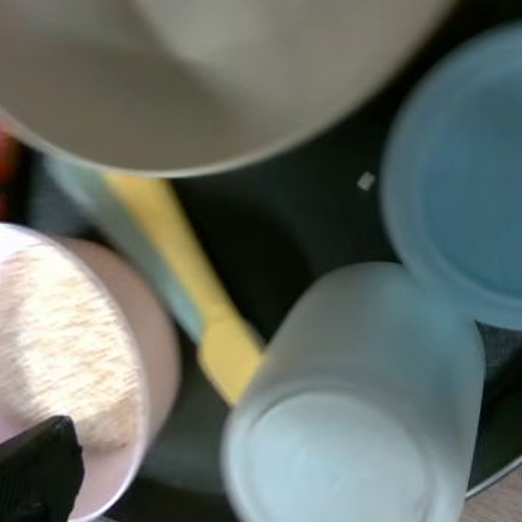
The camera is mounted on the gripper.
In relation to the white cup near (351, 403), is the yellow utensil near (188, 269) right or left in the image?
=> left
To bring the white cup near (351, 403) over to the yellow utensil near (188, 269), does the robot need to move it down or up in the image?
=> up
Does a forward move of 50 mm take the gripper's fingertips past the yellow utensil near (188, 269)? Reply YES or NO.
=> NO
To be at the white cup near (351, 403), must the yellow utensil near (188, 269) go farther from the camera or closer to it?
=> closer
